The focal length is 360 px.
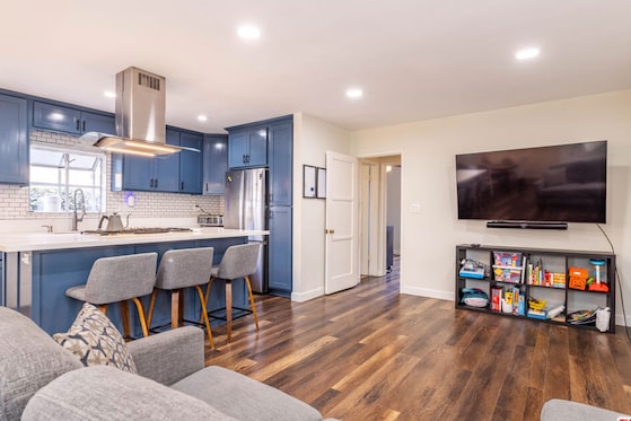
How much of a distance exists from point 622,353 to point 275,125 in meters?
4.31

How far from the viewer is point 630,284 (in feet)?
12.3

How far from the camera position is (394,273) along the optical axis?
6.69 metres

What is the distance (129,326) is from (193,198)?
3.65m

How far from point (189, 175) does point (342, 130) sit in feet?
8.35

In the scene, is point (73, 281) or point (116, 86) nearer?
point (73, 281)

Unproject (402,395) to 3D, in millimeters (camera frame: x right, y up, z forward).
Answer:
(552, -1179, 2286)

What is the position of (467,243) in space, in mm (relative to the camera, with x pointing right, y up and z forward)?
(1940, -419, 4625)

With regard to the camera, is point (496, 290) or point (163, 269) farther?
point (496, 290)

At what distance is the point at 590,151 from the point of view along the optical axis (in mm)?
3719

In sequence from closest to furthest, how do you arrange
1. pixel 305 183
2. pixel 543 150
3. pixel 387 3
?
pixel 387 3, pixel 543 150, pixel 305 183

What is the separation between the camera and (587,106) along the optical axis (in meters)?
3.96

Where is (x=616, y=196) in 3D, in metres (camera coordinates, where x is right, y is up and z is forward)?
(3.12, 0.14, 3.81)

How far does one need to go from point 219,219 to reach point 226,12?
4411mm

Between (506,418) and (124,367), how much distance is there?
2.04 metres

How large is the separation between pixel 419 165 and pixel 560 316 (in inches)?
95.0

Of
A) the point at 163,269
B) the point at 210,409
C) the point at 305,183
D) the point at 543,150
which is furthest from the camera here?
the point at 305,183

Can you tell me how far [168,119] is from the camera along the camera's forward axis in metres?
5.02

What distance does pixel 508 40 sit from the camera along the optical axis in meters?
2.70

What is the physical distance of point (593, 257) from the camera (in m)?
3.64

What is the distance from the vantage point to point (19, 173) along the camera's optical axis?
387cm

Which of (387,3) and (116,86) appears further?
(116,86)

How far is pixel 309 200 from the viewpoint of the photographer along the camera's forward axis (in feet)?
15.8
